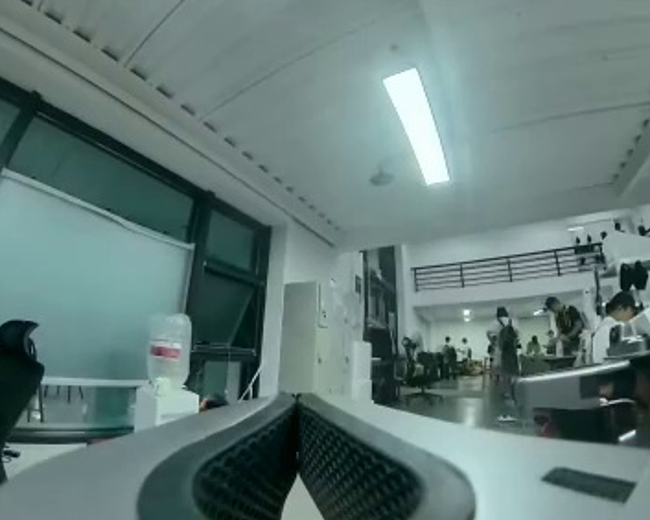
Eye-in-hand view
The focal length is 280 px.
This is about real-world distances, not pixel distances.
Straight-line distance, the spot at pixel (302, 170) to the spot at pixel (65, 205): 6.9 ft.
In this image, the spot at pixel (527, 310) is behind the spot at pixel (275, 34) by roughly 12.7 ft.
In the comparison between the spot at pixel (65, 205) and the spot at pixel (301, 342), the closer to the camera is the spot at pixel (65, 205).
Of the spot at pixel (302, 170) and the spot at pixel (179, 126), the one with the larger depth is the spot at pixel (302, 170).
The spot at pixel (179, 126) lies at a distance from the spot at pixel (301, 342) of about 7.2 ft.
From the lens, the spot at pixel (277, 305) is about 9.6 ft away.
